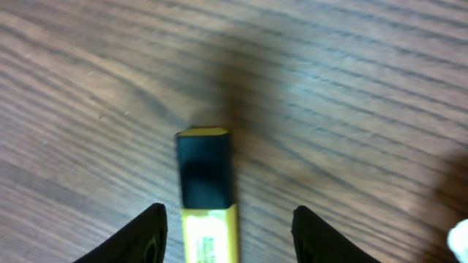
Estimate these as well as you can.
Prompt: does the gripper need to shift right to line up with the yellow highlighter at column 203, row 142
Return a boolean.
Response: false

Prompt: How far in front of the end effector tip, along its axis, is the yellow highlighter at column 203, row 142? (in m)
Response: 0.018 meters

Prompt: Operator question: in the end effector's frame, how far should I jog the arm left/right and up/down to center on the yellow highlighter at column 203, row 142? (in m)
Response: left by 0.012 meters / up by 0.024 meters

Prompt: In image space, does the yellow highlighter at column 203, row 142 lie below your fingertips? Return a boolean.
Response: false

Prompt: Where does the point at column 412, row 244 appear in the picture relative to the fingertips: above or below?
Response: below

